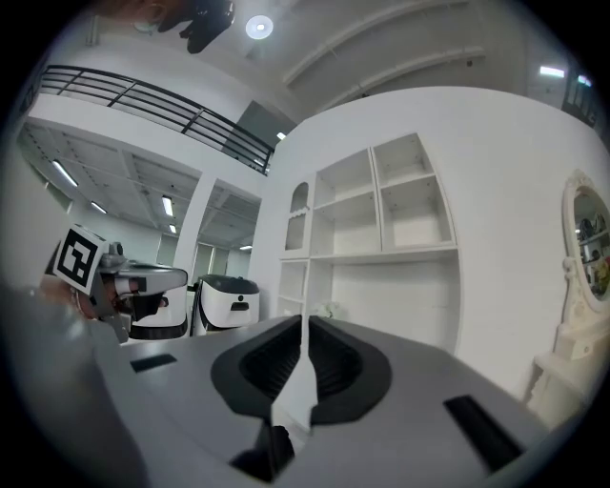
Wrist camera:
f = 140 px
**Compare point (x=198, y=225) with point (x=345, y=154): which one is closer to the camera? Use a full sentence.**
Between point (x=198, y=225) and point (x=345, y=154), the lens is nearest to point (x=345, y=154).

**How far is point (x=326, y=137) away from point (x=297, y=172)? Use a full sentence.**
Point (x=326, y=137) and point (x=297, y=172) are 1.8 feet apart.

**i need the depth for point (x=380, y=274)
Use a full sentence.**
The camera is separated from point (x=380, y=274) by 2.5 feet.

